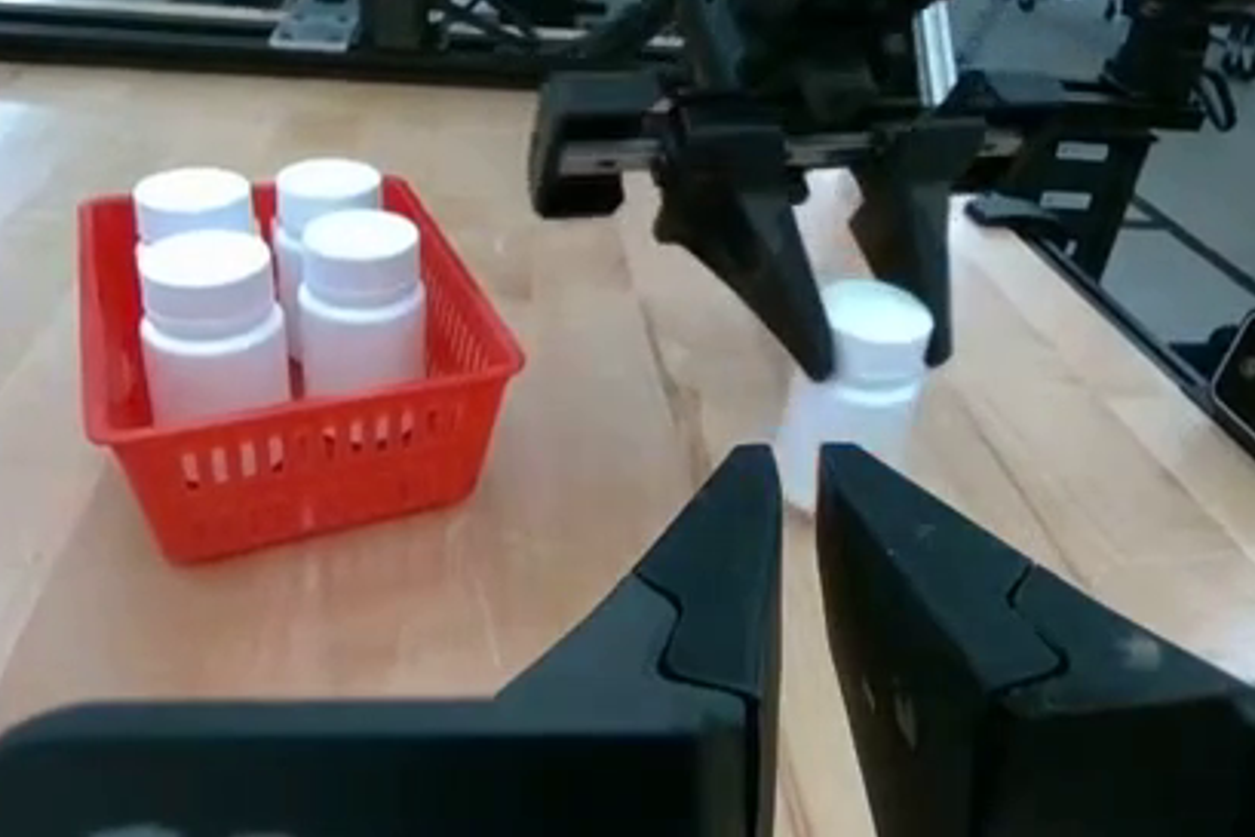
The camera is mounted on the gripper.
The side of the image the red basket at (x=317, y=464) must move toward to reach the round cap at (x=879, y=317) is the right.
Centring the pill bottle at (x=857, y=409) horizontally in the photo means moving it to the left.
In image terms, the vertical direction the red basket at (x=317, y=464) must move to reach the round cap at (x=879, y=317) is up.
